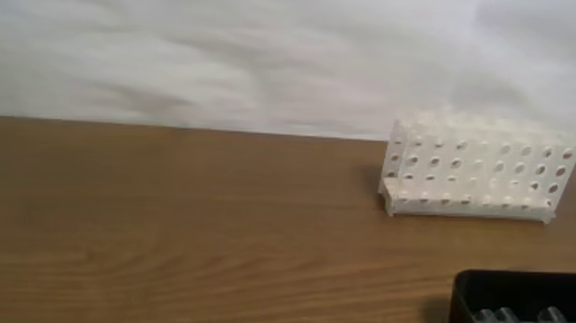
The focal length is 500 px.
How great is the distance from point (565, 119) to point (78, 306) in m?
0.638

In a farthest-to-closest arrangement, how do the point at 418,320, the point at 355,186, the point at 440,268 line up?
the point at 355,186, the point at 440,268, the point at 418,320

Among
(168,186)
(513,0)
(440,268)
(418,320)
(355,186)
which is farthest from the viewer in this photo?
(513,0)

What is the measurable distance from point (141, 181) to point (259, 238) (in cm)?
14.5

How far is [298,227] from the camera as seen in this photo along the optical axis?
1.495 ft

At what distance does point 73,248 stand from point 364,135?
391 millimetres

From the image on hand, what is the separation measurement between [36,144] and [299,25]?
0.320m

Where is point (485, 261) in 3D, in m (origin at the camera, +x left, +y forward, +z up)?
(-0.178, 0.438, -0.090)

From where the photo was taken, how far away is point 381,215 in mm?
489

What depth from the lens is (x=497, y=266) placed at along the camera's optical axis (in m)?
0.433

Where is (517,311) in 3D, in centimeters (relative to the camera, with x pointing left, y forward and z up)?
(-17.1, 35.9, -11.2)

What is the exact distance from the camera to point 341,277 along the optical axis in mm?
395

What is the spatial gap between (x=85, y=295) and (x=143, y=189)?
155 mm

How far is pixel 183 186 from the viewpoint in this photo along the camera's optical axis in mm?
502

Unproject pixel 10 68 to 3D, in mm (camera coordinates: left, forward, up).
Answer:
(318, 589, 105)

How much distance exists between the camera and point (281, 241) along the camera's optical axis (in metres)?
0.432

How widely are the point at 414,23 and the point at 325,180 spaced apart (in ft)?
0.719

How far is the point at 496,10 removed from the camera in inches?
23.64

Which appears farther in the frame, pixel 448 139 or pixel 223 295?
pixel 448 139

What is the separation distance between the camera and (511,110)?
660 millimetres

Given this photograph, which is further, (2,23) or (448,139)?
(2,23)

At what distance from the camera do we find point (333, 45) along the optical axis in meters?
0.605

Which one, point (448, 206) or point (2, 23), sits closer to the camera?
point (448, 206)
